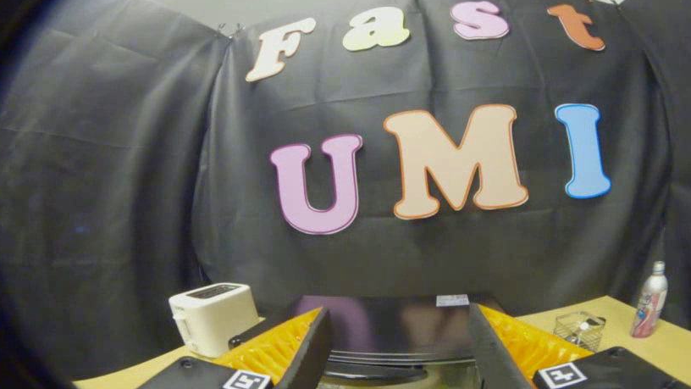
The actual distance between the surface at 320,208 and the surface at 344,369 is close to 593 mm.
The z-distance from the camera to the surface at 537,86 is 583 mm.
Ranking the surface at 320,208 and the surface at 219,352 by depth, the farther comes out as the surface at 320,208.
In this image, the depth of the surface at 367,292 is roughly 720 mm.
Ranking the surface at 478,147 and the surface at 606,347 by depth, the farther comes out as the surface at 478,147.
